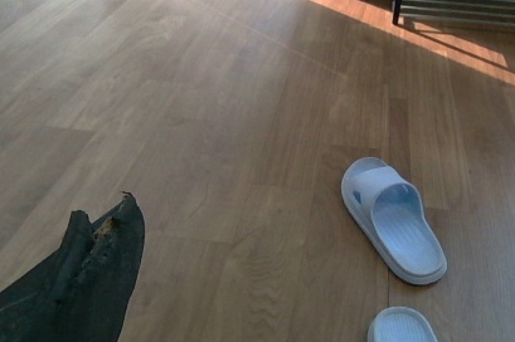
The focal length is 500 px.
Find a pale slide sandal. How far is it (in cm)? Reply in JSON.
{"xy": [383, 203], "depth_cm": 76.9}
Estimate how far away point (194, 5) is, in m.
1.431
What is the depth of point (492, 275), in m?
0.703
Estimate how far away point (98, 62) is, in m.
1.161
